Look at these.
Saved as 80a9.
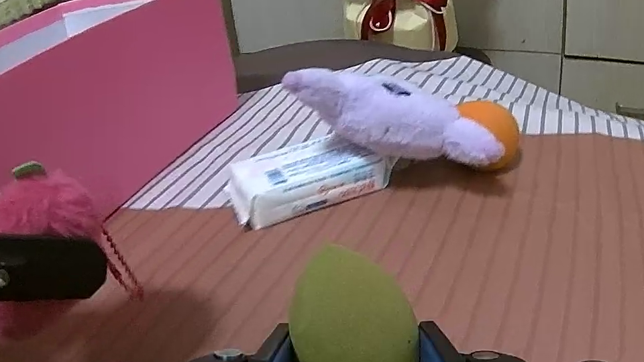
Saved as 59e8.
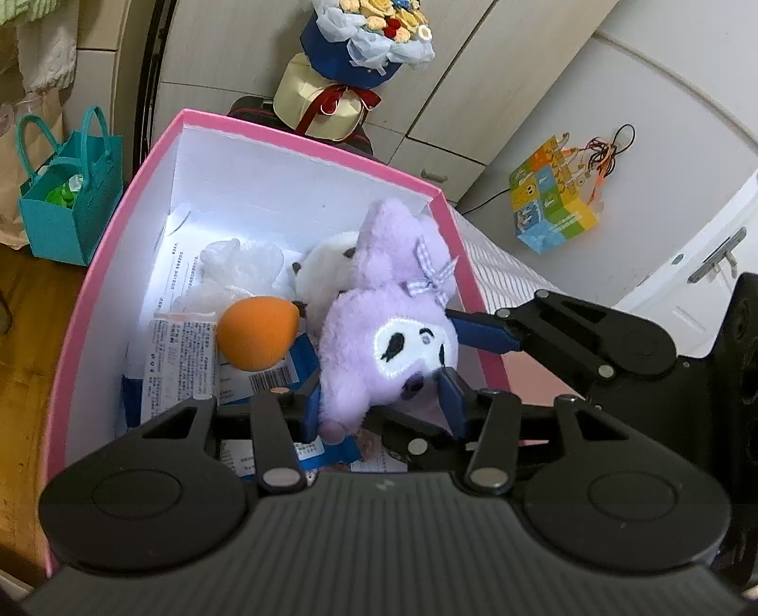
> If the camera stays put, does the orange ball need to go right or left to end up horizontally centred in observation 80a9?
Left
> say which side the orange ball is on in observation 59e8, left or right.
Left
